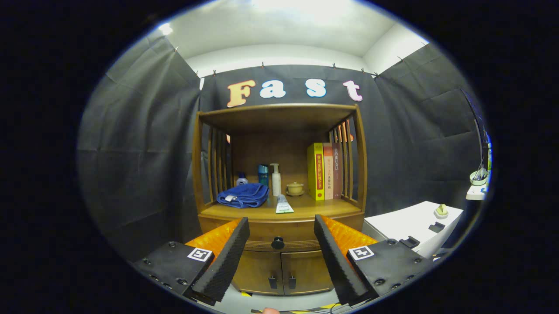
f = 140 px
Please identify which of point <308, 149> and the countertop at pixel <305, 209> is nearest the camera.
The countertop at pixel <305, 209>.
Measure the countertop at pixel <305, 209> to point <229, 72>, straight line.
Approx. 1837 millimeters.
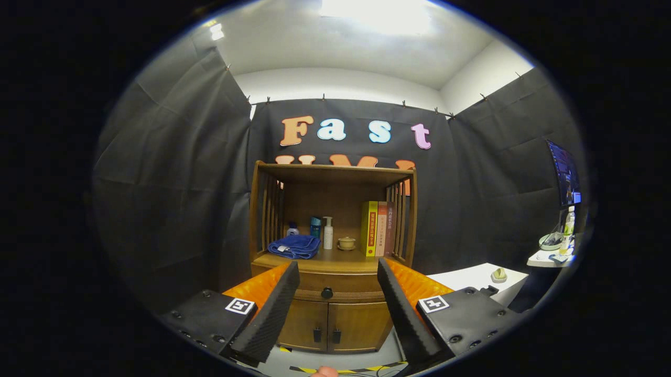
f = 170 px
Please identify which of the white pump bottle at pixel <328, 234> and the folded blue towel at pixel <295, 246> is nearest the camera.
The folded blue towel.
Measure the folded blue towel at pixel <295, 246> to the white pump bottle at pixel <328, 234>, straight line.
Approx. 252 millimeters.
